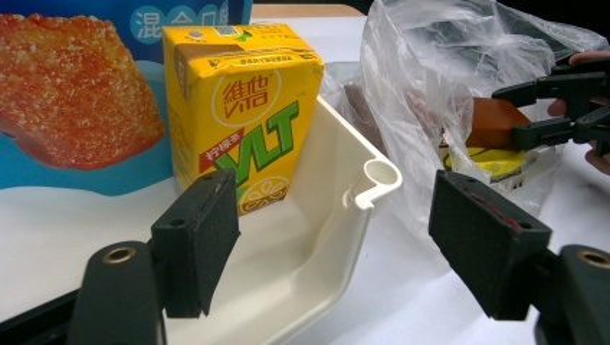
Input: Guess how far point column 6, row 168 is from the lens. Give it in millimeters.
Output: Point column 6, row 168 sits about 165 mm away.
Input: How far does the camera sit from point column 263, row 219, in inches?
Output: I'd estimate 8.1 in.
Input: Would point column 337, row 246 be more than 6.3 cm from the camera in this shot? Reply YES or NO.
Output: YES
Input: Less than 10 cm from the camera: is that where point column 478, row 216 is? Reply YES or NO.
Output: YES
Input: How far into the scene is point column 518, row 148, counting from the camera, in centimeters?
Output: 26.7 cm from the camera.
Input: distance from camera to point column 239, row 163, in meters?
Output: 0.165 m from the camera.
